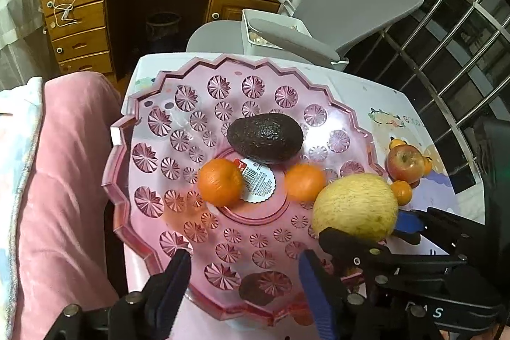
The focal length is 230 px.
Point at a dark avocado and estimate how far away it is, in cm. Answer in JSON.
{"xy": [264, 138], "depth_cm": 22.0}
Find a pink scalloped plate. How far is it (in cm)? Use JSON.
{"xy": [155, 139], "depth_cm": 20.0}
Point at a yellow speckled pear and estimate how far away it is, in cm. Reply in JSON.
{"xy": [356, 205], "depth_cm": 13.9}
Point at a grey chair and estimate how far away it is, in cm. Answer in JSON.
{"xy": [335, 14], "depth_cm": 49.6}
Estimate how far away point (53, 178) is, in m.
0.32
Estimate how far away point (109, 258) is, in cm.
48.5
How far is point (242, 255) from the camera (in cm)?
19.9
